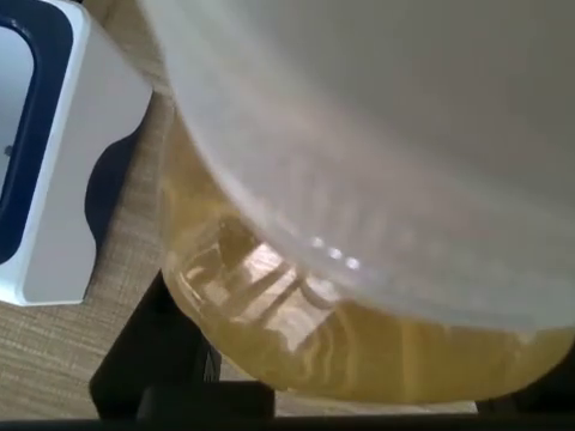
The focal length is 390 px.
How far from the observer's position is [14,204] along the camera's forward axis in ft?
0.483

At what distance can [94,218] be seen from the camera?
185 mm

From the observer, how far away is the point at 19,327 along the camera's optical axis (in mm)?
196

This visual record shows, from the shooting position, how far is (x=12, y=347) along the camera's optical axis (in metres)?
0.195

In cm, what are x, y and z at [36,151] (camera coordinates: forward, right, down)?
(14.8, -9.3, -2.4)

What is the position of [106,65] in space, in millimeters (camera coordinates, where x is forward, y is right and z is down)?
(162, -74, -62)

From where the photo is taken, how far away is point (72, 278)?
7.03 inches

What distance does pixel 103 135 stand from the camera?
0.572ft

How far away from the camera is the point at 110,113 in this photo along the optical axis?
174mm

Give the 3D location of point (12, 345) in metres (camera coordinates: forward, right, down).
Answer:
(0.196, -0.135, 0.064)

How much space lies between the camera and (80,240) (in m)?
0.178

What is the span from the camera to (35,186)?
5.84 inches
